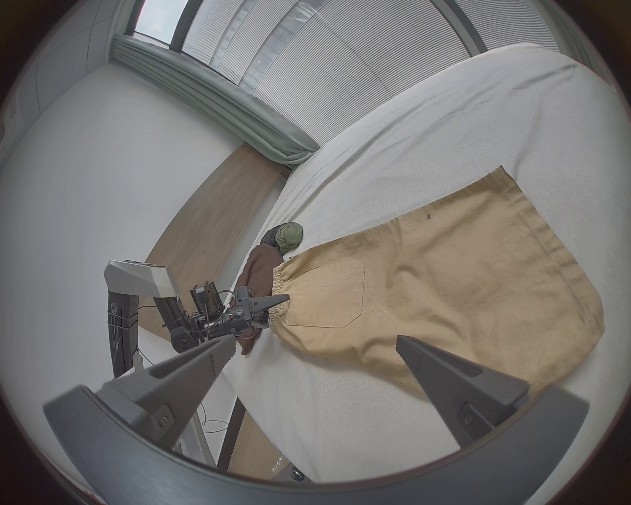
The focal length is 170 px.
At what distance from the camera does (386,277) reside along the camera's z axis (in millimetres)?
245

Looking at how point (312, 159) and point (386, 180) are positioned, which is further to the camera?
point (312, 159)

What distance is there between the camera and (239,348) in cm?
46.8

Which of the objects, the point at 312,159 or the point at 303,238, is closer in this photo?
the point at 303,238

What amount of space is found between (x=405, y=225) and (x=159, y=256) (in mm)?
1085

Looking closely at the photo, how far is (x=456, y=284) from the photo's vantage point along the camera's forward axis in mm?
163

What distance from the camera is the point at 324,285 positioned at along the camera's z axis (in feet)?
0.998

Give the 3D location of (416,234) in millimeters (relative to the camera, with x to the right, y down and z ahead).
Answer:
(149, -28, 227)

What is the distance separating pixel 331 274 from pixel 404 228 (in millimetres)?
150

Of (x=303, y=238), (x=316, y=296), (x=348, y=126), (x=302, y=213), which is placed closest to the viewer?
(x=316, y=296)

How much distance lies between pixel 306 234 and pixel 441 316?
43.4 centimetres

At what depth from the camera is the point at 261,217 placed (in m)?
1.151

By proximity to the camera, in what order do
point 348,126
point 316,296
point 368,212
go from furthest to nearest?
point 348,126 → point 368,212 → point 316,296

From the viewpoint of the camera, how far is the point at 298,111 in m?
1.029

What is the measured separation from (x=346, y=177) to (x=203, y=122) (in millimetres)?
1341

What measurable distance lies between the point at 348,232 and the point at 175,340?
0.437 metres

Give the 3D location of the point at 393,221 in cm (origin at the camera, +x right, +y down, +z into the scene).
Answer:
(13.2, -5.3, 26.7)

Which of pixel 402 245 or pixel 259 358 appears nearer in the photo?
pixel 402 245

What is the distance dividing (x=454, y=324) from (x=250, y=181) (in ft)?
4.330

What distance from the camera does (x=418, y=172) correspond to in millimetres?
298

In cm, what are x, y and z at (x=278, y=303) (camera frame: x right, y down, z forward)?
(-6.8, 9.4, 30.9)

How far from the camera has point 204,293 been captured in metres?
0.303

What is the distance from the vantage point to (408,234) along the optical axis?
0.780 ft
